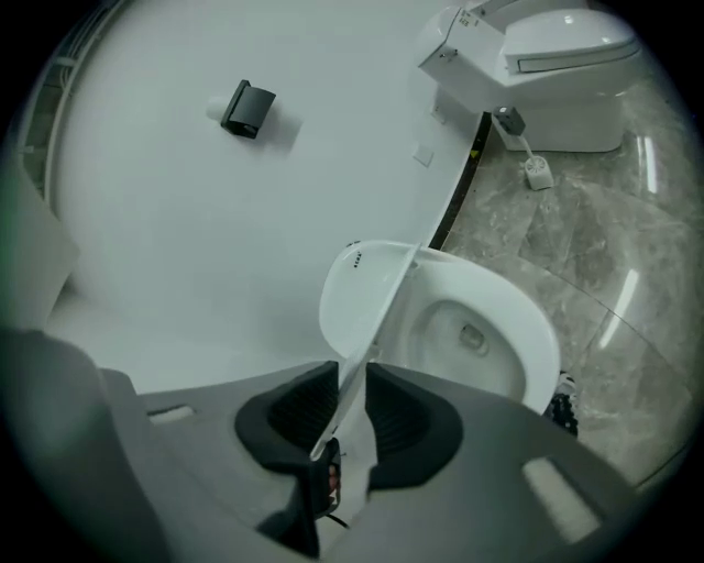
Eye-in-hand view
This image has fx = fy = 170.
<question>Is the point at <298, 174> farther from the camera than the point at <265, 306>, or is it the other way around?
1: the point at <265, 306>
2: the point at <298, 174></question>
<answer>1</answer>
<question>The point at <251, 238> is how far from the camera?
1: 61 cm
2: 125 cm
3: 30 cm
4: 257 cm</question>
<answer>1</answer>
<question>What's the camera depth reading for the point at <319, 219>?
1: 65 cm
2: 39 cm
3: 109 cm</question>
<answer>1</answer>
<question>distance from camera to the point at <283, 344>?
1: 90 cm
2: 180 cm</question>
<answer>1</answer>
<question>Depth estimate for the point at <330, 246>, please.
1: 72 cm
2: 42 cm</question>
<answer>1</answer>
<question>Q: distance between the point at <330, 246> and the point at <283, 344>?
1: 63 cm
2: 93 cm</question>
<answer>1</answer>
